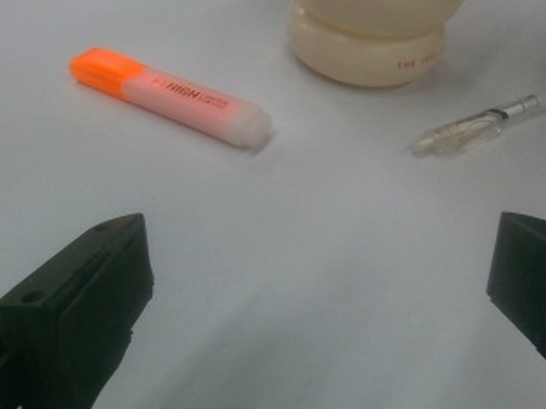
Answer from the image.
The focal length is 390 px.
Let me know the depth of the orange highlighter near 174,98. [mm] It's roughly 201 millimeters from the lens.
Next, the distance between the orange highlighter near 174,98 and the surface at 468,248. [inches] I'd say 6.3 inches.
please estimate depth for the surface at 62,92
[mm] 220 millimeters from the camera.
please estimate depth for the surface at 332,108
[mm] It's 224 millimeters away.
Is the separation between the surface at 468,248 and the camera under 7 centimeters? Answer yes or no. No
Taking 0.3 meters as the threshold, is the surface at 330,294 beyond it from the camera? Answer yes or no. No
